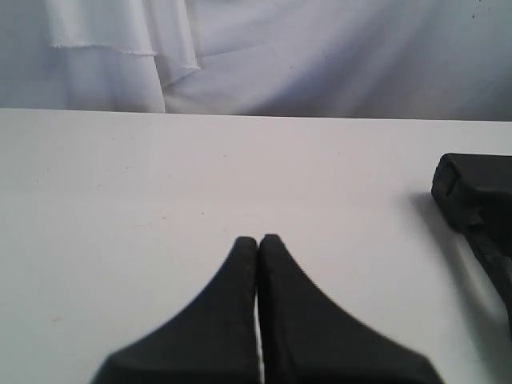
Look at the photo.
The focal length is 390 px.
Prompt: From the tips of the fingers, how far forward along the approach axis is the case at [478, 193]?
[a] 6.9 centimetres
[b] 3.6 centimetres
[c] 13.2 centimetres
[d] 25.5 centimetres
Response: d

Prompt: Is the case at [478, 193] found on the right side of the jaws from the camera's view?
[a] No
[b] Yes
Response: b

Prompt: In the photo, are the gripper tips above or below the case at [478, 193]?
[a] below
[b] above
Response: a

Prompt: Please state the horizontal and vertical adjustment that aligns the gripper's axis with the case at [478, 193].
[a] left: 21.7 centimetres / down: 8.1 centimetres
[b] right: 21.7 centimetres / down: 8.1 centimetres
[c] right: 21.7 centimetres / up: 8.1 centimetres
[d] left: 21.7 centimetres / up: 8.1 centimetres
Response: b

